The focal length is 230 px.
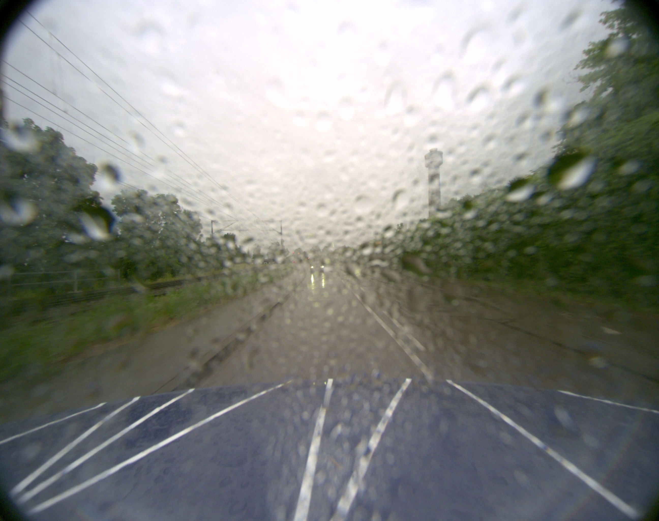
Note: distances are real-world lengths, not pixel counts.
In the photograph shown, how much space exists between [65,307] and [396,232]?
22240 mm

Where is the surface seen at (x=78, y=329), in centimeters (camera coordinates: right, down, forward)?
(-493, 129, 452)

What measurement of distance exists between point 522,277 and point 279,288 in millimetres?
10776

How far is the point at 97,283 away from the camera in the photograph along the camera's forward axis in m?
13.5

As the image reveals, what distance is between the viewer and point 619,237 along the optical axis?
17.3 feet

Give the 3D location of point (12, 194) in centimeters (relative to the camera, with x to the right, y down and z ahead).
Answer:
(-1594, -345, 1160)

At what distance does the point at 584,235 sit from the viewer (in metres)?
5.98

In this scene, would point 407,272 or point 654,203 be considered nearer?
point 654,203

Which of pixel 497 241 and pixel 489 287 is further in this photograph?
pixel 489 287

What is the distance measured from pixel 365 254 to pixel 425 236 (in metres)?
25.0

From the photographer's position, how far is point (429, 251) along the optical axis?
48.3 feet

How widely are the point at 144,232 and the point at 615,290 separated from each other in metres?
28.9

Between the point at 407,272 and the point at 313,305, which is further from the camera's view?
the point at 407,272

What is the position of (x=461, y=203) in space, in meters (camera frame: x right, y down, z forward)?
(16.79, -7.72, 29.85)

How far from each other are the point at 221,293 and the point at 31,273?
1241 centimetres

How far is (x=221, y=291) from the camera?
26.8ft

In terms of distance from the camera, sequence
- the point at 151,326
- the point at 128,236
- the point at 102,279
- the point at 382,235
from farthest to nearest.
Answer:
the point at 382,235 → the point at 128,236 → the point at 102,279 → the point at 151,326

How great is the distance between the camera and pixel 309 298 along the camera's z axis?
10.3 metres

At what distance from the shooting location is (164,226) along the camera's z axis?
877 inches

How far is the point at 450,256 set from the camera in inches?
512

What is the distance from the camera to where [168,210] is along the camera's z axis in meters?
22.4

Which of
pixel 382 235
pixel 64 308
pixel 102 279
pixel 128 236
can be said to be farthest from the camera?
pixel 382 235

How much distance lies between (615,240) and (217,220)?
113 feet
